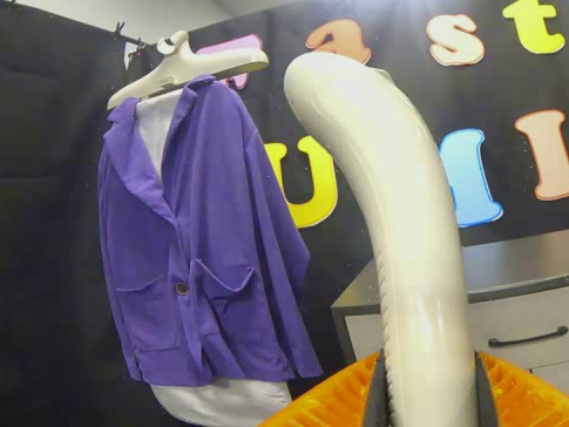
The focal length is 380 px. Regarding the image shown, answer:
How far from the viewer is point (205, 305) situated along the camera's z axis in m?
0.584

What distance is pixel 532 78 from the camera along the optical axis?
2.887 ft

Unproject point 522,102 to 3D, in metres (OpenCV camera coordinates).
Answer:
(0.654, -0.367, 0.891)

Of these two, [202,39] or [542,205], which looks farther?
[202,39]

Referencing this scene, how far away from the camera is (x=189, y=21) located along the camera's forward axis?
9.139 feet

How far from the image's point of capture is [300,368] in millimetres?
571

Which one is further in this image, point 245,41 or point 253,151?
point 245,41

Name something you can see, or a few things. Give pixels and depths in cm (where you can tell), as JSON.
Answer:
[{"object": "garment steamer", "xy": [399, 221]}, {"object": "purple jacket", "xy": [194, 244], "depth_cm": 58.8}, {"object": "pale hanger", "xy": [188, 68]}, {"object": "grey cabinet", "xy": [557, 316], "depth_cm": 38.6}]

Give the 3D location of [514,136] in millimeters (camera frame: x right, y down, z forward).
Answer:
(621, -246, 899)

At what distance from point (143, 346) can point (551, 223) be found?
1.035m

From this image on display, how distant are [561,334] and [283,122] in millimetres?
1024

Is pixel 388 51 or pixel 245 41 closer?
pixel 388 51

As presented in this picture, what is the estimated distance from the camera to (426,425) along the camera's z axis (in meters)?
0.092

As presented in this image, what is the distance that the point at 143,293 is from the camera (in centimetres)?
64.2

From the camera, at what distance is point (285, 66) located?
1213 millimetres

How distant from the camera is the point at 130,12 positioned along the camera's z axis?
2070mm

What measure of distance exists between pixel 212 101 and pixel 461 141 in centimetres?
69.8

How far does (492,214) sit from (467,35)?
653 millimetres
